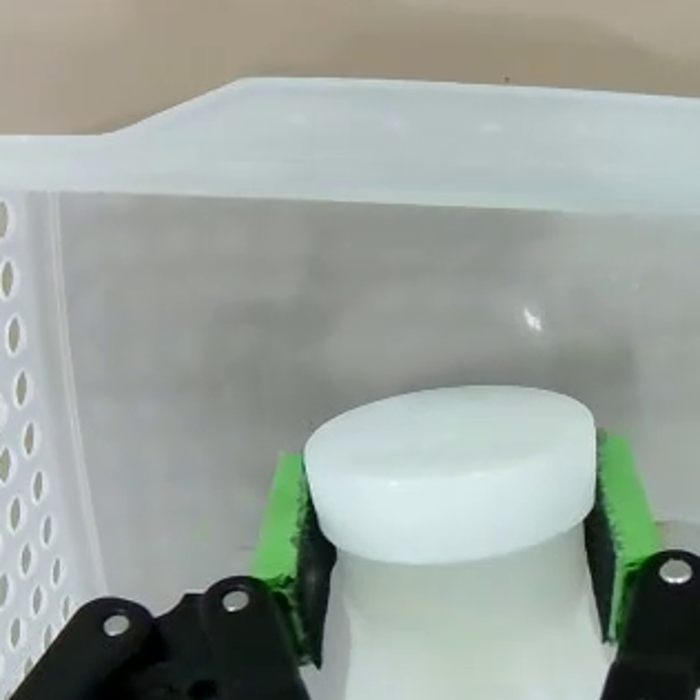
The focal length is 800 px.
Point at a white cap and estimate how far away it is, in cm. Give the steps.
Position in the image: (444, 475)
Opposite edges: (311, 486), (594, 464)
Size in the image = sqrt((594 - 311)**2 + (486 - 464)**2) = 284 px
Real size ~ 4.8 cm
Depth = focal length * real size / size in the image = 800 * 4.8 / 284 = 13.5 cm
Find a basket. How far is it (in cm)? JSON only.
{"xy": [54, 348], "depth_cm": 16.3}
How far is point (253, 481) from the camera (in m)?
0.175
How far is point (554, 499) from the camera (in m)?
0.127
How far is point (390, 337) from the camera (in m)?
0.166
